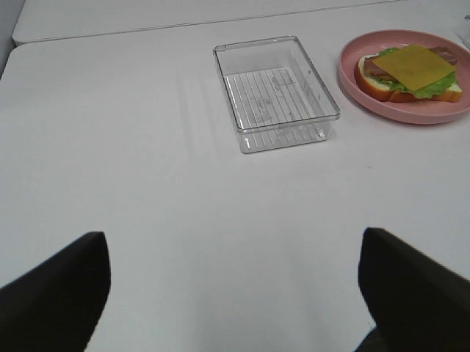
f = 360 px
[INFO] gripper advance needed to reach the box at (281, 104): 16.9 inches
[INFO] the box lateral offset from jaws: 3.1 inches right
